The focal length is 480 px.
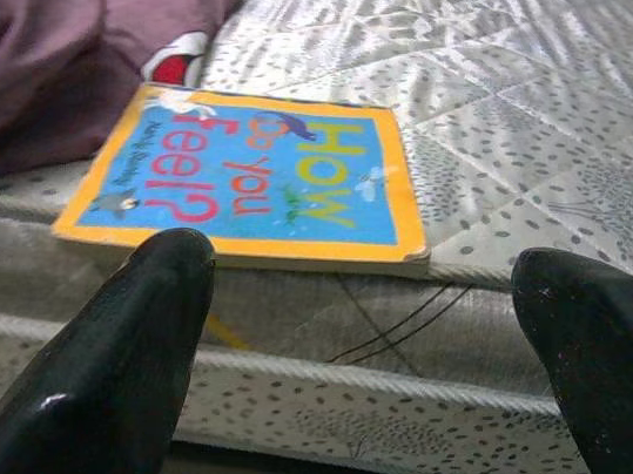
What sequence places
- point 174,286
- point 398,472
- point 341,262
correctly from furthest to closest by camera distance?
point 398,472 > point 341,262 > point 174,286

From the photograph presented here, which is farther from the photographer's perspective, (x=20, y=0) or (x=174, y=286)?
(x=20, y=0)

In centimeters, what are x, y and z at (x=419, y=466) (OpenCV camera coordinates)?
(7.6, 16.8, 35.1)

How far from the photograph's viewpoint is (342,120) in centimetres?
34.8

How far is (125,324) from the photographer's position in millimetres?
66

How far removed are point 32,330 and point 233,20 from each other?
350 mm

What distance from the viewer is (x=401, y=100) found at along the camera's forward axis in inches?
15.31

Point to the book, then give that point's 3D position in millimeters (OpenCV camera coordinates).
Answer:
(250, 175), at (-39, -37, 289)

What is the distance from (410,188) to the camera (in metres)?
0.293

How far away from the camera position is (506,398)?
265 mm

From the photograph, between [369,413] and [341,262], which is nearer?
[341,262]

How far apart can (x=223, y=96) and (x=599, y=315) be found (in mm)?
328

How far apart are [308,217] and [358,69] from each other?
0.705ft

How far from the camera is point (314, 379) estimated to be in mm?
272

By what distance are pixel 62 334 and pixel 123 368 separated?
0.43 inches

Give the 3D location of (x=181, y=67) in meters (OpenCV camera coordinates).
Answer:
(-0.106, -0.133, 0.378)

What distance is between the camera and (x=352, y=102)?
15.07 inches

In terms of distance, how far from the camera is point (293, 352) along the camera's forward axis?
27.1cm
